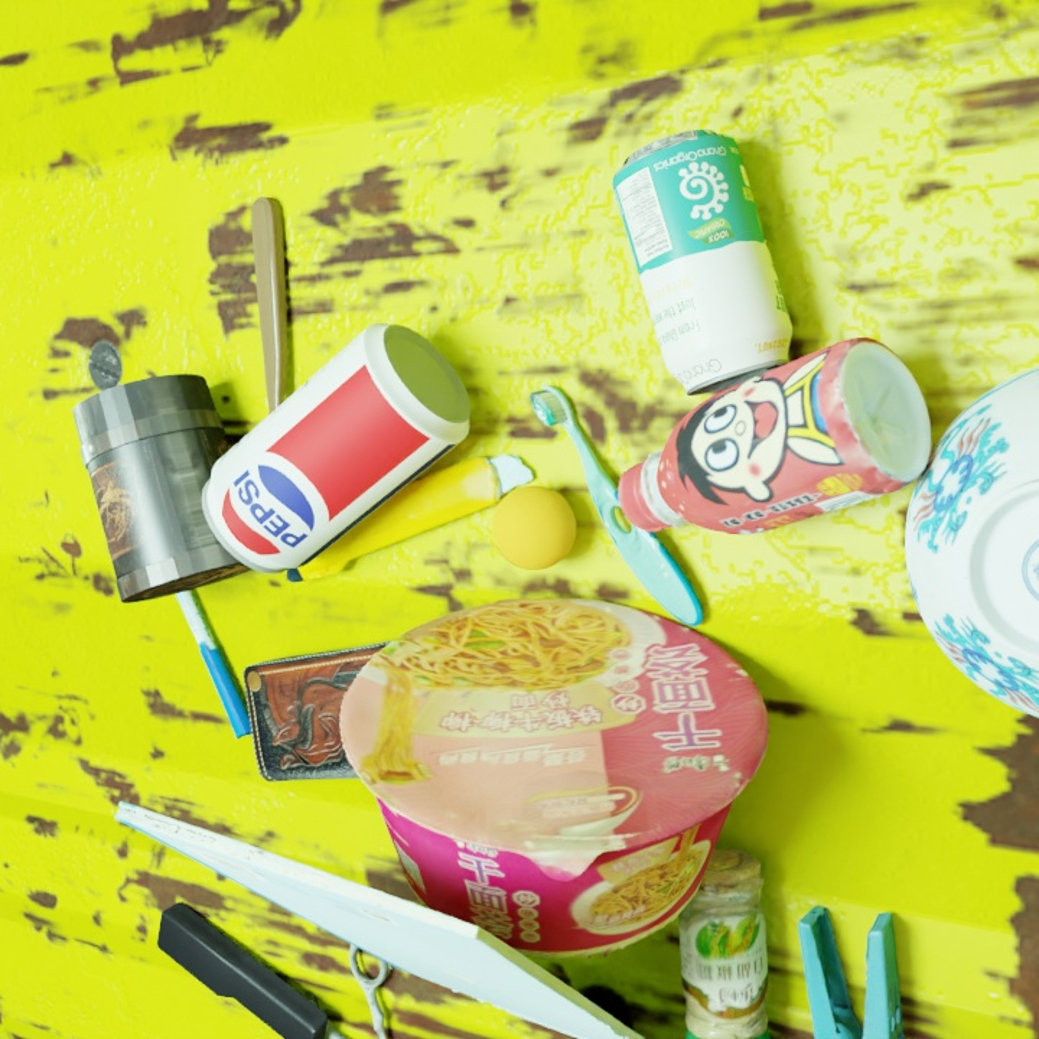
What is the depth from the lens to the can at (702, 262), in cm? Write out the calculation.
Edge pixels: (663, 138), (736, 379)
True size across the line of sight ≈ 10.6 cm
Apparent size = √((736 − 663)² + (379 − 138)²) = 252 px
Focal length ≈ 1320 px
Distance from the camera = focal length × true size ÷ apparent size = 1320 × 10.6 ÷ 252 = 55.5 cm
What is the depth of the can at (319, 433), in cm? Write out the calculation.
Edge pixels: (217, 538), (446, 358)
True size across the line of sight ≈ 14.4 cm
Apparent size = √((446 − 217)² + (538 − 358)²) = 291 px
Distance from the camera = focal length × true size ÷ apparent size = 1320 × 14.4 ÷ 291 = 65.3 cm
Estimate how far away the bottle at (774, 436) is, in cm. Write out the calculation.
Edge pixels: (619, 501), (924, 399)
True size across the line of sight ≈ 13.4 cm
Apparent size = √((924 − 619)² + (501 − 399)²) = 322 px
Distance from the camera = focal length × true size ÷ apparent size = 1320 × 13.4 ÷ 322 = 54.9 cm
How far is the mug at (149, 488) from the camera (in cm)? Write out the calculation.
Edge pixels: (137, 380), (192, 588)
True size across the line of sight ≈ 12.1 cm
Apparent size = √((192 − 137)² + (588 − 380)²) = 215 px
Distance from the camera = focal length × true size ÷ apparent size = 1320 × 12.1 ÷ 215 = 74.3 cm
